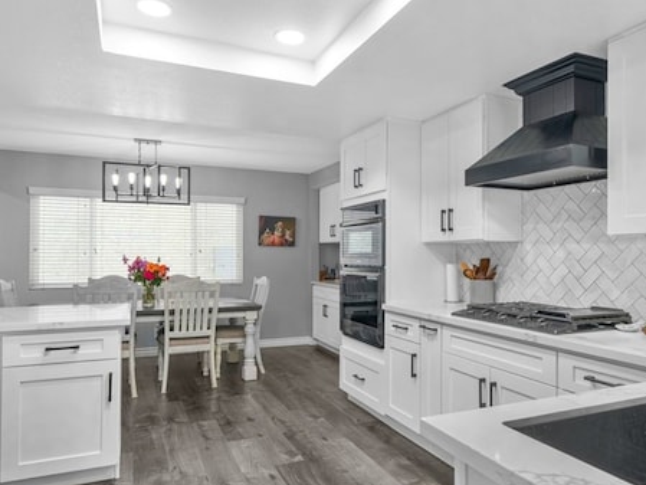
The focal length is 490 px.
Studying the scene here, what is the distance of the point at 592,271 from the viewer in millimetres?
2639

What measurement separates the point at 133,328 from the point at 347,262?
1946mm

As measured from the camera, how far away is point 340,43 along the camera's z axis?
261 cm

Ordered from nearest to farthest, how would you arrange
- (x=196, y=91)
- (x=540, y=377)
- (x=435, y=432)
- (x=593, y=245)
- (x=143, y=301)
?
(x=435, y=432)
(x=540, y=377)
(x=593, y=245)
(x=196, y=91)
(x=143, y=301)

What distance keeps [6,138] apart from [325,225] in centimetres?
353

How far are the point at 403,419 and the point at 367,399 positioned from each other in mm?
511

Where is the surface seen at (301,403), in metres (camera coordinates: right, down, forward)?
(-0.17, 1.32, 3.96)

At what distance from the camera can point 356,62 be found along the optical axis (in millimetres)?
2577

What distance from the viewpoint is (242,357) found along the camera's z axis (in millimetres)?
5742

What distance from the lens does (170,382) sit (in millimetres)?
4702

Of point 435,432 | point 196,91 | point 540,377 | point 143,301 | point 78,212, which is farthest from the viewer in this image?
point 78,212

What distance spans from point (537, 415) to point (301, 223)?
5842mm

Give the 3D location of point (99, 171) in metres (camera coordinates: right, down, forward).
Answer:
(-2.58, -0.81, 5.83)

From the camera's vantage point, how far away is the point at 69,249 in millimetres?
5696

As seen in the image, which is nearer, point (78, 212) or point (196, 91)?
point (196, 91)

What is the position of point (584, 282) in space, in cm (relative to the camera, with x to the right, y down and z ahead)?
(148, 23, 268)

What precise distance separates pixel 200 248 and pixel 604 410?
5650mm

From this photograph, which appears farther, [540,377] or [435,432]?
[540,377]

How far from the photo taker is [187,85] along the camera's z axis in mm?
2992

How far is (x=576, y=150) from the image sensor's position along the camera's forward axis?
2.12 meters

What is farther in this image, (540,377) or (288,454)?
(288,454)

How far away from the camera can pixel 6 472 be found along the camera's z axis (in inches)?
95.2

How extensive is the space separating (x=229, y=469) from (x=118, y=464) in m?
0.59
